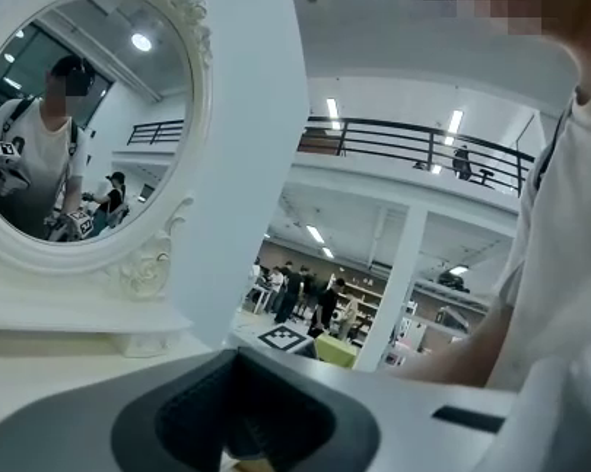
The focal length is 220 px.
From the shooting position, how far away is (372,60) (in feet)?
9.843

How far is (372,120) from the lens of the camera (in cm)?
312.9

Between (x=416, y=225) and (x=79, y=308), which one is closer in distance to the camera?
(x=79, y=308)

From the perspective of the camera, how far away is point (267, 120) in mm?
828

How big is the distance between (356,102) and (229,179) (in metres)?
4.256

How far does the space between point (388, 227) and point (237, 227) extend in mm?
3406

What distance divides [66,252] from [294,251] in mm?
5167

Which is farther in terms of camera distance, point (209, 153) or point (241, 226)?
point (241, 226)

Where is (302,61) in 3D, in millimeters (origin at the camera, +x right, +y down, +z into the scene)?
(83, -885, 986)

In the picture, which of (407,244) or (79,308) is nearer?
(79,308)

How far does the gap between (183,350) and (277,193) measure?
2.722 ft

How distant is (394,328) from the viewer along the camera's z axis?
2.363 meters

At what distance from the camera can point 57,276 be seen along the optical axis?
257 mm

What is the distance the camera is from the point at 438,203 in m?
2.459

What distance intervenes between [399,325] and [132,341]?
2.659 metres

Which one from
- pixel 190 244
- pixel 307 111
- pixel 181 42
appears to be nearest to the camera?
pixel 181 42

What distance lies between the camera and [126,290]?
424 mm

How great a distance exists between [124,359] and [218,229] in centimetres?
48.7

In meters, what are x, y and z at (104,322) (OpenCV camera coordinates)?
(-0.345, 0.167, 0.294)

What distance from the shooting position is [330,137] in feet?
10.413

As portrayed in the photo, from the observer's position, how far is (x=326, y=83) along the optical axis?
3.757 m

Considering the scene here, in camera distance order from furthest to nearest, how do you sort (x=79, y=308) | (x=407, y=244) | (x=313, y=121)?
(x=313, y=121), (x=407, y=244), (x=79, y=308)

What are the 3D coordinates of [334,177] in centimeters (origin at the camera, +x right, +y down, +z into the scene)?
(51.5, -74.7, 284.3)
